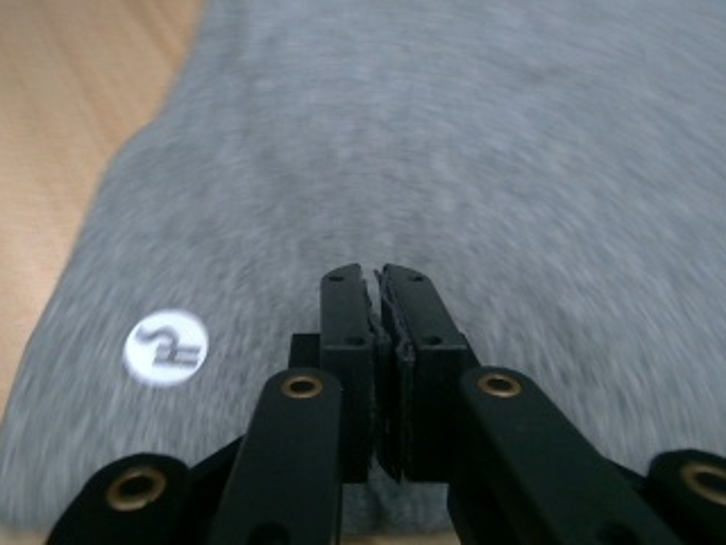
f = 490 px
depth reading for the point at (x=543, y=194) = 13.8 cm
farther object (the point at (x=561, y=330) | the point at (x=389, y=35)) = the point at (x=389, y=35)
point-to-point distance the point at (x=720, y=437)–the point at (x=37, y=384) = 13.1 cm
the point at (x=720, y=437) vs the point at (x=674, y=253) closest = the point at (x=720, y=437)
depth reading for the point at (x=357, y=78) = 16.6 cm
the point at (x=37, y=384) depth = 9.0 cm
